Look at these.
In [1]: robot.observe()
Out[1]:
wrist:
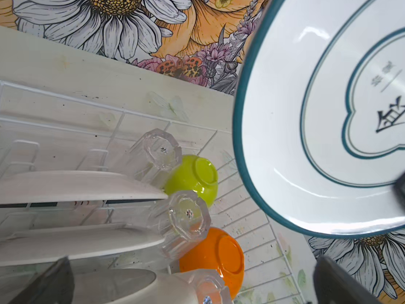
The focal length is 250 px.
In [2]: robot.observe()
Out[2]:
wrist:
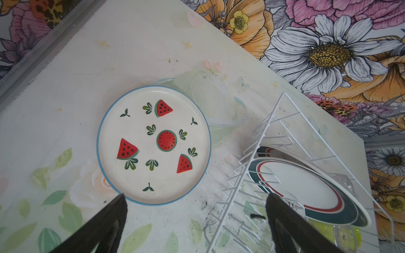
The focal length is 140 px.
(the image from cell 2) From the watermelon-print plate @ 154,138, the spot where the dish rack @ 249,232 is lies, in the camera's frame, 202 mm right, 206 mm down and 51 mm forward.
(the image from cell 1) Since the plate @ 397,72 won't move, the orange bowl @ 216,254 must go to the right in the image to meet it.
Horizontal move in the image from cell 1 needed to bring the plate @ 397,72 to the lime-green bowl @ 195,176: left.
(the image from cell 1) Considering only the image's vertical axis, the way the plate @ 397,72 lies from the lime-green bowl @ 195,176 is up.
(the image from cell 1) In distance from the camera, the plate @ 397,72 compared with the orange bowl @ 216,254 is closer.
